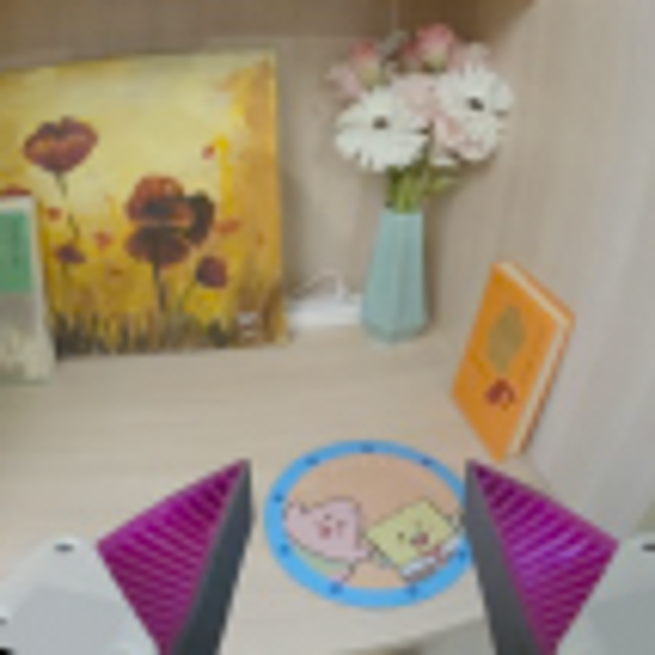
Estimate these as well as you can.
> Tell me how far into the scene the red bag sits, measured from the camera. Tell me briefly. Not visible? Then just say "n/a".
n/a
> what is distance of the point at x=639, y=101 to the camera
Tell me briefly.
I'd say 34.4cm.
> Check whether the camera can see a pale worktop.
yes
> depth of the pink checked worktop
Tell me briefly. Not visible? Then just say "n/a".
n/a
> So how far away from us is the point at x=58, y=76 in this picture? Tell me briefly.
It's roughly 56.3cm from the lens.
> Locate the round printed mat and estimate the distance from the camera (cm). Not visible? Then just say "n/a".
x=364, y=523, 51.0cm
